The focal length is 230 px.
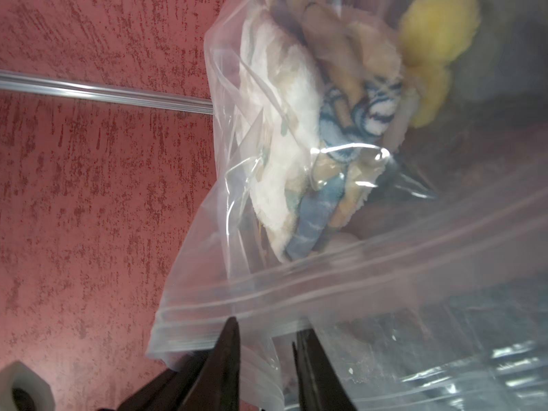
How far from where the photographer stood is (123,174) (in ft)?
2.190

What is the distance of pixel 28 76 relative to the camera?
599 millimetres

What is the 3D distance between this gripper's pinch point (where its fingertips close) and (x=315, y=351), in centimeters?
2.5

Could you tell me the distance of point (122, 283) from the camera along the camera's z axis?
622mm

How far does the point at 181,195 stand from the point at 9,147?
0.429 metres

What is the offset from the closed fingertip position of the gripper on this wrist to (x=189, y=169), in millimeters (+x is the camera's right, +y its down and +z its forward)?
(-272, -158, 644)

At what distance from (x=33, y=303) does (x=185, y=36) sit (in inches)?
27.59

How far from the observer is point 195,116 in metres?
0.776

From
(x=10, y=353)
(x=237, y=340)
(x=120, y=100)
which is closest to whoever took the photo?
(x=237, y=340)

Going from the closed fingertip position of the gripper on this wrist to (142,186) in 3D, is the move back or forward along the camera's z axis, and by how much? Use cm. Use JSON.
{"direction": "forward", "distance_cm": 58.4}

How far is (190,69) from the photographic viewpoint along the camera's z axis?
2.088ft

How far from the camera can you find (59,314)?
0.564 meters

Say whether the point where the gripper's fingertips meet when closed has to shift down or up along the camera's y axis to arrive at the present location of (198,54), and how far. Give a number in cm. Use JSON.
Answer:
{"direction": "up", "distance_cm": 41.6}

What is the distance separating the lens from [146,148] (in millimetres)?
702

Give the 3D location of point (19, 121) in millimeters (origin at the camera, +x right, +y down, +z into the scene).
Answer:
(-677, -209, 598)

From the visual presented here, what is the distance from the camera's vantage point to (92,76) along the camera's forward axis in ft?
2.054

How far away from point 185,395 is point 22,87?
86.7 centimetres

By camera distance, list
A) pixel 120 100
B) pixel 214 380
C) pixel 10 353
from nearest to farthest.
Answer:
pixel 214 380, pixel 10 353, pixel 120 100

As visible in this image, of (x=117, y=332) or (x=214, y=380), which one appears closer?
(x=214, y=380)

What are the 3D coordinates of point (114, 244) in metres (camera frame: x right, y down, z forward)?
(-0.440, 0.100, 0.631)

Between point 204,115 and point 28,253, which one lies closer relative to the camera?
point 28,253

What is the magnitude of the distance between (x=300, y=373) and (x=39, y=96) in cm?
91.3

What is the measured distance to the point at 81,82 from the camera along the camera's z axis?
2.100 feet

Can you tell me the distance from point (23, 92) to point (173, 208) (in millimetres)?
483

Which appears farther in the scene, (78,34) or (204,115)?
(204,115)

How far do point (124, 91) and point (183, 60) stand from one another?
0.225 m

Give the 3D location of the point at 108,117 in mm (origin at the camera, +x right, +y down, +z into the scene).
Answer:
(-496, -245, 677)
